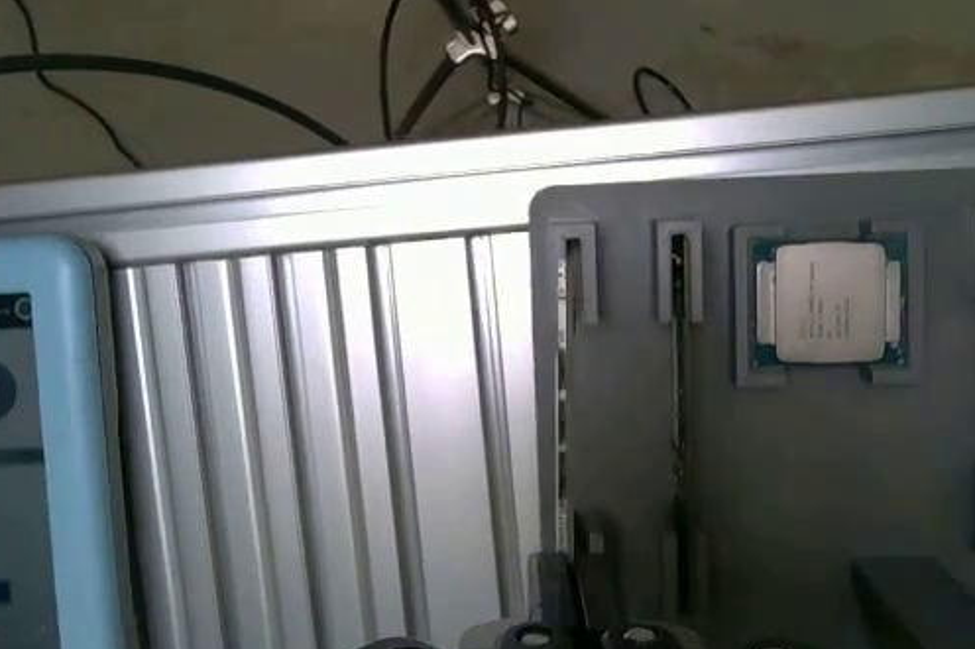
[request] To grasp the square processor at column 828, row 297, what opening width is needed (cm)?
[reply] 5.1 cm
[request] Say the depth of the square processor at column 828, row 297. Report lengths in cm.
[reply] 26.9 cm
